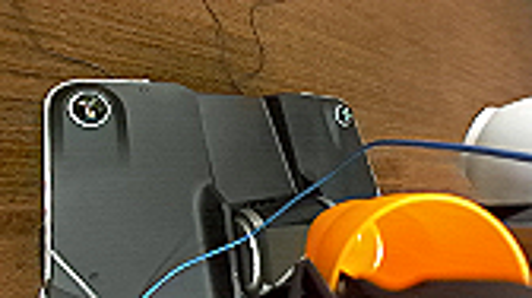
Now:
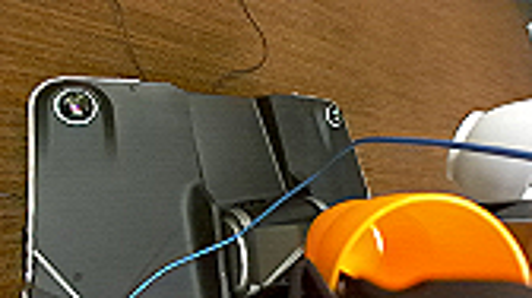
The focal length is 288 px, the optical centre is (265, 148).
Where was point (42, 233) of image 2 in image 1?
[59, 233]
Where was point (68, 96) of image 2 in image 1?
[81, 99]
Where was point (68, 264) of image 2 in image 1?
[84, 264]
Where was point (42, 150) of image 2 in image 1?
[58, 153]
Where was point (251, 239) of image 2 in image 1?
[264, 239]
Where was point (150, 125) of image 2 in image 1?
[161, 126]
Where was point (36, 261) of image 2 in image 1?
[54, 261]
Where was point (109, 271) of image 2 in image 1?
[123, 270]
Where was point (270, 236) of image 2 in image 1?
[283, 236]
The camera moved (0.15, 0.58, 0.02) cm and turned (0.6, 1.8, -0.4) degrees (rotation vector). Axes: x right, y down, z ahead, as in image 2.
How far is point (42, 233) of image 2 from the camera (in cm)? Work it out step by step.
In image 1: (59, 233)
Lens distortion: small
Without the rotation = (59, 233) rotated by (-0.6, -1.8, 0.4) degrees = (44, 237)
Shift in y = 237 − 233 = 4 px, too small to triangulate
Estimated depth ≈ 35.1 cm
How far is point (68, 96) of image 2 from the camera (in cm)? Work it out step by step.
In image 1: (81, 99)
Lens distortion: small
Without the rotation = (81, 99) rotated by (-0.6, -1.8, 0.4) degrees = (69, 100)
Shift in y = 100 − 96 = 4 px, too small to triangulate
Estimated depth ≈ 41.1 cm
